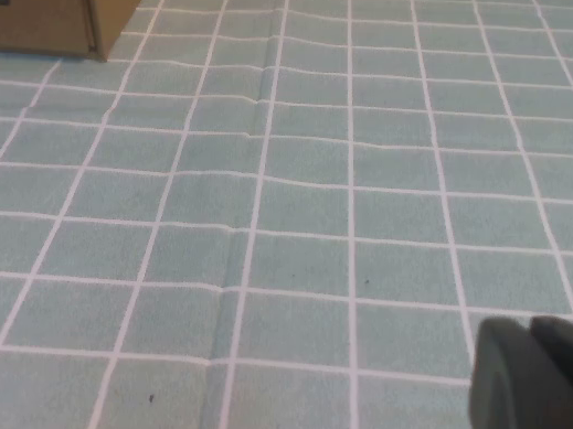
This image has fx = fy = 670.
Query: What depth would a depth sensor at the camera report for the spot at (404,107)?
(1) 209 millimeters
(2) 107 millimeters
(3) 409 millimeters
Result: (3) 409 millimeters
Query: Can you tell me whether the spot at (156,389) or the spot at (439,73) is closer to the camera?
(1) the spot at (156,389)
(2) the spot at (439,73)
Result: (1) the spot at (156,389)
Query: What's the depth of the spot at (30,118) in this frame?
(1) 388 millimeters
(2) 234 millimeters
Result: (1) 388 millimeters
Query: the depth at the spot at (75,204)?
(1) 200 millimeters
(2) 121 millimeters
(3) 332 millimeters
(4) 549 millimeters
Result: (3) 332 millimeters
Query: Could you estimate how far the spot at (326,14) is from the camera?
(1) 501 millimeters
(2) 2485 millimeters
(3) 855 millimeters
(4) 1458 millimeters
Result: (1) 501 millimeters
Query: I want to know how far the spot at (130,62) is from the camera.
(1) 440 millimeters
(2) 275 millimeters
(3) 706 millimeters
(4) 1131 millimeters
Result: (1) 440 millimeters
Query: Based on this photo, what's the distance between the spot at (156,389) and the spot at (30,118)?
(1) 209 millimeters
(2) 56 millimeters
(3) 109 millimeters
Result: (1) 209 millimeters
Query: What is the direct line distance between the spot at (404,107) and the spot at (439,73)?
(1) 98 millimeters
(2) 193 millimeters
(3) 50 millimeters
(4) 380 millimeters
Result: (3) 50 millimeters
